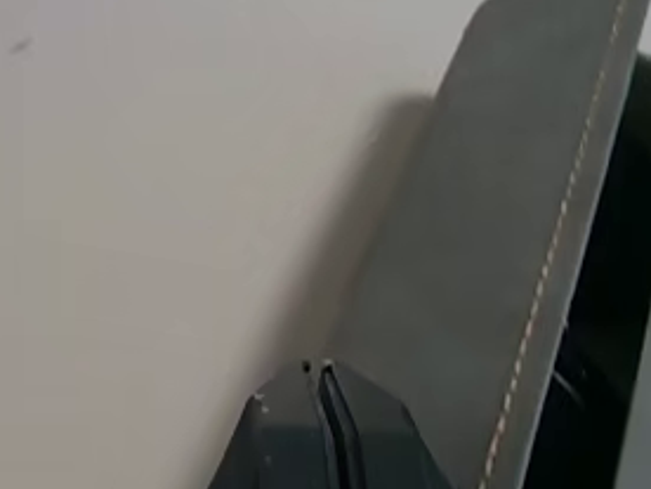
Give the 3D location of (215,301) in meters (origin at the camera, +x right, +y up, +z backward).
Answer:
(-0.024, -0.012, -0.196)

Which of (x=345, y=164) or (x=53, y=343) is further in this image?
(x=345, y=164)

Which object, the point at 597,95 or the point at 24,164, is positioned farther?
the point at 24,164

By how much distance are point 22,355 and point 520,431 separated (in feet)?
0.333

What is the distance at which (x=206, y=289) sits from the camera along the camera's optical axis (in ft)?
0.650

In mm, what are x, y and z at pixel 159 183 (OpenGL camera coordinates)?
(-39, 14, -215)

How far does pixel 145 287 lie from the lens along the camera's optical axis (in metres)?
0.195

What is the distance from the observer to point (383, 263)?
180mm

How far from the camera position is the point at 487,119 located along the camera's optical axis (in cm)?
18.4

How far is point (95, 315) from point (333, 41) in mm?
108

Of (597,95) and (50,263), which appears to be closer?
(597,95)

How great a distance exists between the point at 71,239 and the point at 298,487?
124mm

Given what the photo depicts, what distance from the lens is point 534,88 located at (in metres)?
0.179

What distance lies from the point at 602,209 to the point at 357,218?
53 mm

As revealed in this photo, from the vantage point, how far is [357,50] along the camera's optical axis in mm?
256

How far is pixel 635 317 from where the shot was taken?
7.01 inches

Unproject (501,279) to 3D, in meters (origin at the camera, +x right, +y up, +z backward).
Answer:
(0.027, -0.006, -0.148)

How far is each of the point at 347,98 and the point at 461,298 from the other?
10.3cm

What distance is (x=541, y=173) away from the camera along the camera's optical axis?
15.9 centimetres

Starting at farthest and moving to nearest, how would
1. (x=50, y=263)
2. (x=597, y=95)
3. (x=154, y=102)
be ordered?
(x=154, y=102)
(x=50, y=263)
(x=597, y=95)

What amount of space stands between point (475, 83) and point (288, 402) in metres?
0.109

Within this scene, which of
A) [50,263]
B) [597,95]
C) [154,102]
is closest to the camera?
[597,95]

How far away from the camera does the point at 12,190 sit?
20.6 centimetres
